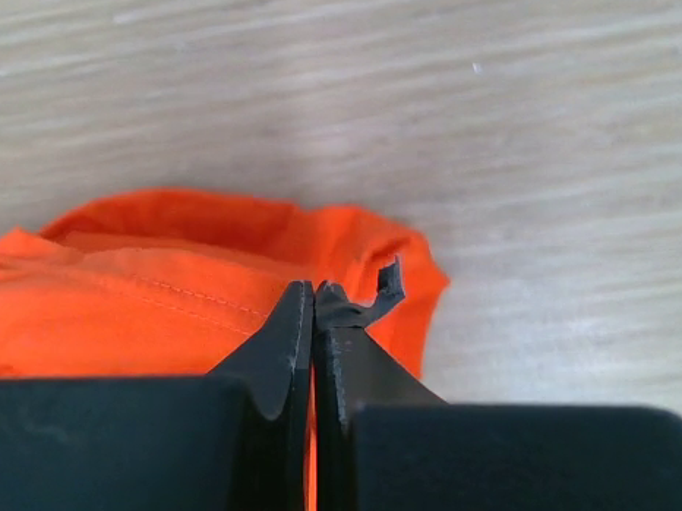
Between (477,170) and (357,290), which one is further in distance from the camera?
(477,170)

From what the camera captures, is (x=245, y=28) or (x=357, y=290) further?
(x=245, y=28)

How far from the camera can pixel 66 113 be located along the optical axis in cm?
29.5

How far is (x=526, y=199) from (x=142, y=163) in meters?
0.193

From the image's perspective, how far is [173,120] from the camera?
0.952ft

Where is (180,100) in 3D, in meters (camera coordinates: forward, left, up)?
(0.290, 0.083, 0.080)

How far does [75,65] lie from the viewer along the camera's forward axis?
0.294m

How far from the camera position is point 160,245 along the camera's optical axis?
27.1 cm

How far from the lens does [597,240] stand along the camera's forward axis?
274mm

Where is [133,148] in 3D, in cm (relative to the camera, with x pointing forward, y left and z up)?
(29.2, 10.7, 5.5)

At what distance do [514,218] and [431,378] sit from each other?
0.284 ft

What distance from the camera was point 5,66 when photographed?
0.977 ft

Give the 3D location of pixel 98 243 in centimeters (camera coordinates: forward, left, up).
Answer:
(27.3, 11.7, 0.6)

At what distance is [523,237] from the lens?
0.277m

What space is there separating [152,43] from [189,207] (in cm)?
9.1

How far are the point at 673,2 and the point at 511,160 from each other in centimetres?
10.8

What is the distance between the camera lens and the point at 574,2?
10.82 inches

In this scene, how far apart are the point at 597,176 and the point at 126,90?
0.240m

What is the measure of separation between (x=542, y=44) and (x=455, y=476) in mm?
285

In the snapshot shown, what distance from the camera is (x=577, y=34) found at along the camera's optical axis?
0.275 meters
